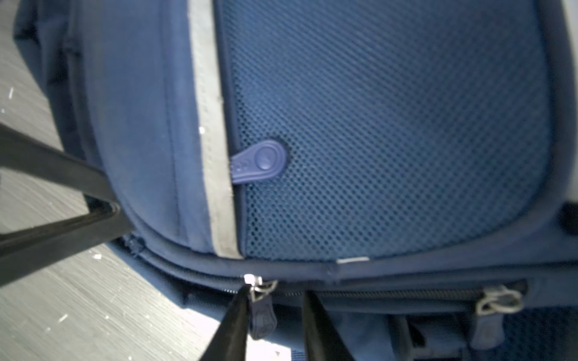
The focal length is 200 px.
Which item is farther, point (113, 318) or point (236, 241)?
point (113, 318)

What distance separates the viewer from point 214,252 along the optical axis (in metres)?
0.076

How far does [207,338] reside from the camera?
0.155m

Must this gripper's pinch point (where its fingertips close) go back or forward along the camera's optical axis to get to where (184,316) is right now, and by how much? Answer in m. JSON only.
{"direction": "forward", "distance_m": 0.064}

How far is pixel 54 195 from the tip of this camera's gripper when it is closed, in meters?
0.231

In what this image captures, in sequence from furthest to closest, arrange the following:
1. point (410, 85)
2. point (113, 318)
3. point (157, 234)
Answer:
point (113, 318) > point (157, 234) > point (410, 85)

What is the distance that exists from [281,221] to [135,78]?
72 mm

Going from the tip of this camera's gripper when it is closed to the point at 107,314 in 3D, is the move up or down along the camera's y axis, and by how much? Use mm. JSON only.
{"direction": "down", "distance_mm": 53}

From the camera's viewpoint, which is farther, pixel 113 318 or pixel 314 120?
pixel 113 318

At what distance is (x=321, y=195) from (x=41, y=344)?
276 millimetres

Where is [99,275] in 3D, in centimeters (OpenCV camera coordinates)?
(-15.5, 7.4, 17.2)

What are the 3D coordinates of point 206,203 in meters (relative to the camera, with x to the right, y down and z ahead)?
(-0.027, 0.007, 0.073)

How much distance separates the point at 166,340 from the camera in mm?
159

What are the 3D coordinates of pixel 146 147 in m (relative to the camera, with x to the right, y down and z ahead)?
(-0.050, -0.012, 0.075)

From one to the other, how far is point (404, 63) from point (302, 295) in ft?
0.273

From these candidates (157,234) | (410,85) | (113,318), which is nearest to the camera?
(410,85)

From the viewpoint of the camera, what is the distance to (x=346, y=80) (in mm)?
62

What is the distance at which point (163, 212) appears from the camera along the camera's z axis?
0.252ft

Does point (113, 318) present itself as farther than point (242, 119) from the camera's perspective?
Yes

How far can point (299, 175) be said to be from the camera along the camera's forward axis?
6.7cm

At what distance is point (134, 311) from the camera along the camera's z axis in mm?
165

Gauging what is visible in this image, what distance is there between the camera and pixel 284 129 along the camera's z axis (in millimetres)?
66

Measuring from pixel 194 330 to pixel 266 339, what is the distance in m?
0.095

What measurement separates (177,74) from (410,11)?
0.074 metres

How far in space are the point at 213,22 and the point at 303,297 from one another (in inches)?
3.78

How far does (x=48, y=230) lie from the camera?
0.249 feet

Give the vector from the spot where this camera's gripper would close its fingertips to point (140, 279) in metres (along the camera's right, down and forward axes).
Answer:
(-0.117, 0.025, 0.072)
